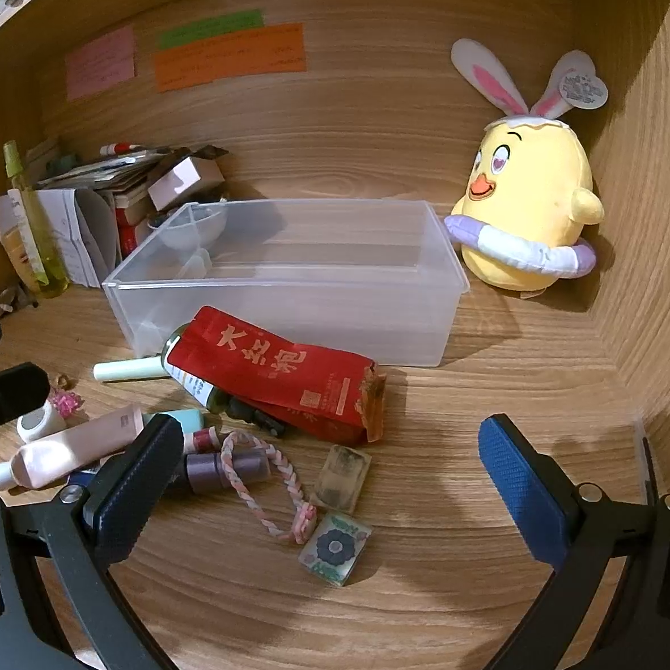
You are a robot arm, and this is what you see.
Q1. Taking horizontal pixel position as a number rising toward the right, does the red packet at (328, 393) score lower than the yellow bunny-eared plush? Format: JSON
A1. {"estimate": "yes"}

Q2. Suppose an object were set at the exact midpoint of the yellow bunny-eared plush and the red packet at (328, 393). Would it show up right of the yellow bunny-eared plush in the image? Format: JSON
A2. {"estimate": "no"}

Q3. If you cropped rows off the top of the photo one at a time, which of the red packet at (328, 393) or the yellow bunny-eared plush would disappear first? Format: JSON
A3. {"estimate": "the yellow bunny-eared plush"}

